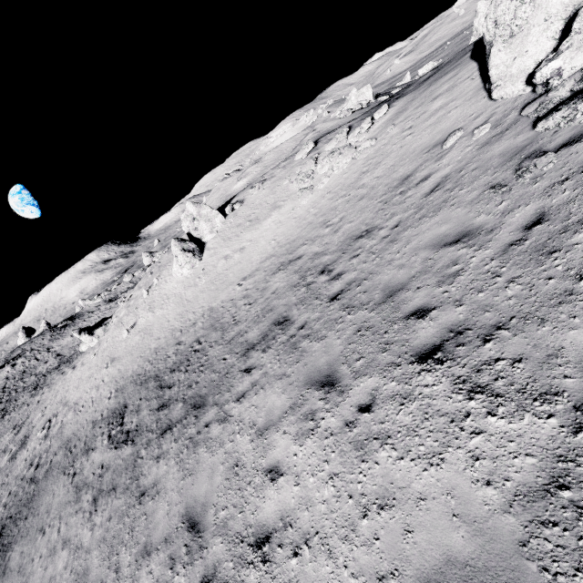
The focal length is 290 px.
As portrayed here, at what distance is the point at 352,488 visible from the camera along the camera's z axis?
4.30m

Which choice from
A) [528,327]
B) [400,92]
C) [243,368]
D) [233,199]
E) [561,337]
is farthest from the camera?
[233,199]

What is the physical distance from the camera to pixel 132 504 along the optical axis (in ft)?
28.7

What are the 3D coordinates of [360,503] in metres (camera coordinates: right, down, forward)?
(0.96, 2.96, 4.08)

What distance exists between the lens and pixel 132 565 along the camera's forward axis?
6.86 metres

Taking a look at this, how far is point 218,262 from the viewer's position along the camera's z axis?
21.3m

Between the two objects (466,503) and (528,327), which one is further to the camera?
(528,327)

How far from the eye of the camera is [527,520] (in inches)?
109

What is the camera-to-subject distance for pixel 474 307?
15.6 ft

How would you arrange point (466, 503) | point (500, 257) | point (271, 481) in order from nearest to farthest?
1. point (466, 503)
2. point (500, 257)
3. point (271, 481)

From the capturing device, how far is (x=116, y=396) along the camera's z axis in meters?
16.9

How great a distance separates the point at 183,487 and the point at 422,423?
6.65 meters

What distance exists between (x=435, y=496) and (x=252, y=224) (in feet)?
64.9

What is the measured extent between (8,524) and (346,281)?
18.9 meters

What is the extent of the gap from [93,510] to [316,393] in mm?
9718

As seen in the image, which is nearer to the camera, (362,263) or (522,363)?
(522,363)

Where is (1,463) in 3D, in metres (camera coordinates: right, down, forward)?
(-21.07, 12.47, 21.17)

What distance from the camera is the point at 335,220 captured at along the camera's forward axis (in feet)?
42.8

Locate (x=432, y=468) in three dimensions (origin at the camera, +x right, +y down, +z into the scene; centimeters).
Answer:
(177, 223, 367)

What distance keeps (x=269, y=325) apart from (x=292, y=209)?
10.1 m

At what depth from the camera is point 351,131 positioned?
64.6 feet

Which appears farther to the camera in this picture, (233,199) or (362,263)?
(233,199)

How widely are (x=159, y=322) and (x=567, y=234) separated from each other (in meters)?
22.0
